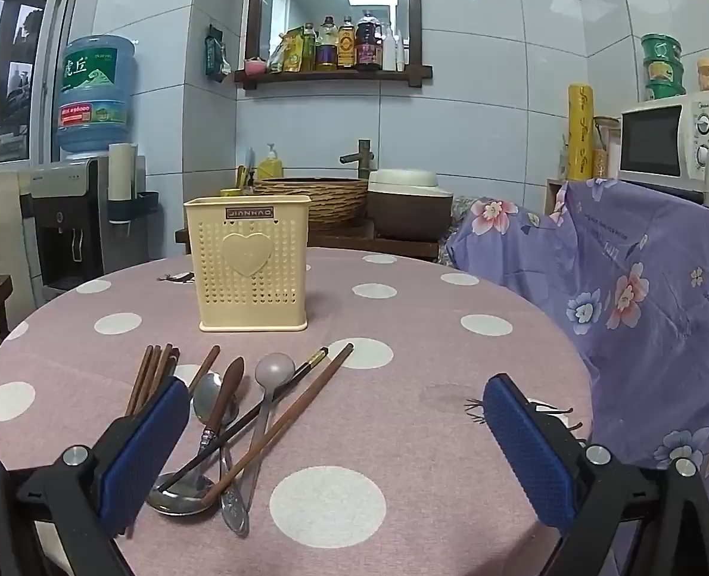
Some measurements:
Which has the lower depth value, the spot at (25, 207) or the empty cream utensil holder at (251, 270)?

the empty cream utensil holder at (251, 270)

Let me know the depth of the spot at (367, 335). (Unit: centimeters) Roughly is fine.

43 cm

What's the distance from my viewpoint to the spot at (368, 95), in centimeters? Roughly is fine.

127 cm

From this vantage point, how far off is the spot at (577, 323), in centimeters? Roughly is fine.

87 cm

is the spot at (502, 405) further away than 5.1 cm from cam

yes

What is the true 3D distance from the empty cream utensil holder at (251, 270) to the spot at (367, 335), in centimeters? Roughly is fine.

16 cm

